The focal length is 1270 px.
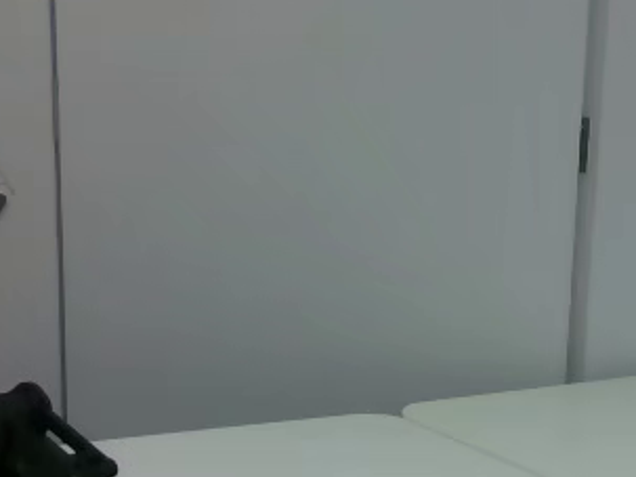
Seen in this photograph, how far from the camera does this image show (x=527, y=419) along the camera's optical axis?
89.2 cm

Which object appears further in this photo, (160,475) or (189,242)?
(189,242)

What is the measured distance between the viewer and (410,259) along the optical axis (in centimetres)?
96.6

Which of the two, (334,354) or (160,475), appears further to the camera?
(334,354)

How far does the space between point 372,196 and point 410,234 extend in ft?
0.14

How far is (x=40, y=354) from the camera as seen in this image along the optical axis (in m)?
0.88

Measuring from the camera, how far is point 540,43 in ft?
3.21

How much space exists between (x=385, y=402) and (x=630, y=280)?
0.24 metres

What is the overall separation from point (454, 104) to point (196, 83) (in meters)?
0.20

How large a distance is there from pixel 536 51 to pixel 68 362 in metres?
0.42

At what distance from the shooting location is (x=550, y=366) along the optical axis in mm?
1029

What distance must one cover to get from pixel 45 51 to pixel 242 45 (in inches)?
5.11

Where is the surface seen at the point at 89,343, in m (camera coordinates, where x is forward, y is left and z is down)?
(0.891, 0.156, 0.073)

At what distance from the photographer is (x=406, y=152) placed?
0.95m

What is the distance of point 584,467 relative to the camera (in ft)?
2.54

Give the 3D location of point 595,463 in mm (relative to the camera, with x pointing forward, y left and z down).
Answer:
(781, -174, 141)

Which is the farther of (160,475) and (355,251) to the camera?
(355,251)

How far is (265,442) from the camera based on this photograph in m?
0.82

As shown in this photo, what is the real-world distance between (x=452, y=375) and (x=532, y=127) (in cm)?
20.4

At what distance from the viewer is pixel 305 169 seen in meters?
0.93

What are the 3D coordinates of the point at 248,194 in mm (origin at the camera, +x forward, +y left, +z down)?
(914, 48, -31)
